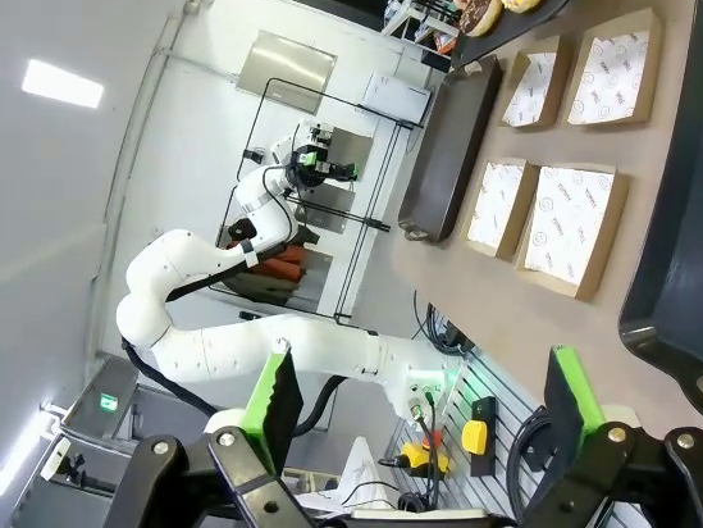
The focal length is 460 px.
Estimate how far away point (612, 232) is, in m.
0.467
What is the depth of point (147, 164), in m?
3.623
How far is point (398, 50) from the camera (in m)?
4.233
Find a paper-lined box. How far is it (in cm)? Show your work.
Position in the image: (505, 191)
Edges: (484, 252), (515, 159)
Size in pixels = √((515 - 484)² + (252 - 159)²) = 98 px
Real size ≈ 14.7 cm
Distance = focal length · real size / size in pixels = 460 · 14.7 / 98 = 69.0 cm
